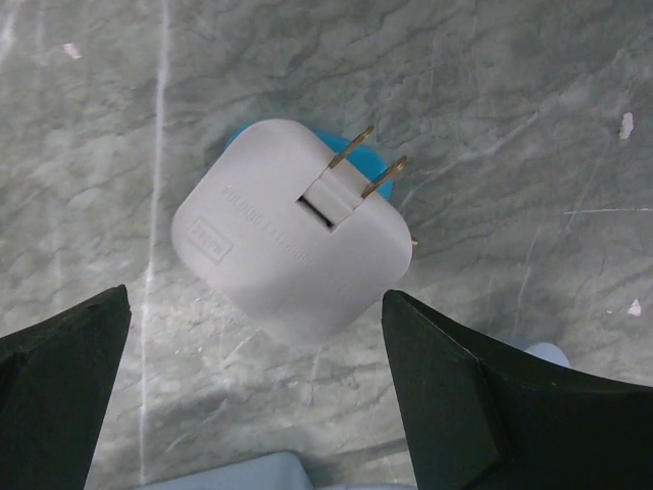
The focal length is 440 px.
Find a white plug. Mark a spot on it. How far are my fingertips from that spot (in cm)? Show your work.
Where the fingertips would meet: at (256, 298), depth ≈ 14.9 cm
White plug: at (291, 235), depth ≈ 13.3 cm
Ahead = object depth - fingertip depth = 13.3 - 14.9 = -1.6 cm
Right of the fingertips ≈ 1.1 cm
Down from the fingertips ≈ -2.1 cm
Straight-line distance = √(ahead² + right² + down²) = √((-1.6)² + 1.1² + (-2.1)²) = 2.9 cm
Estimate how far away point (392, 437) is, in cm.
19.3
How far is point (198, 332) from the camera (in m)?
0.188
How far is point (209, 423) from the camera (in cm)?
20.4
